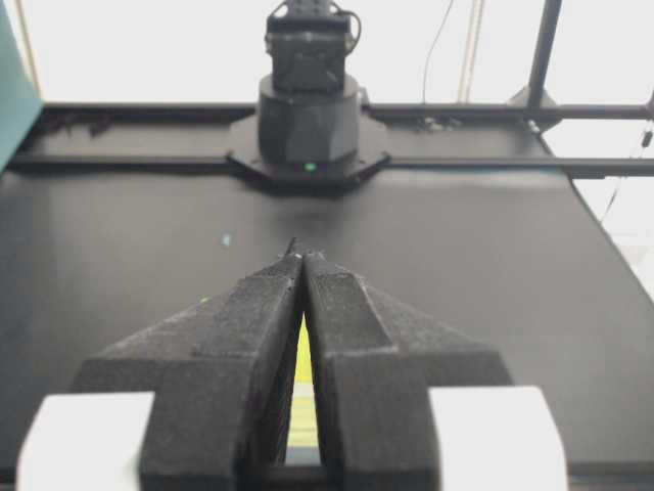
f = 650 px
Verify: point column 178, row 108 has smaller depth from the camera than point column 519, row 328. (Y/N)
N
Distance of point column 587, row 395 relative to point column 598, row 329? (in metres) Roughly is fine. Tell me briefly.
About 0.09m apart.
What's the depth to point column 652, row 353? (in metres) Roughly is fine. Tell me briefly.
Maybe 0.52m.
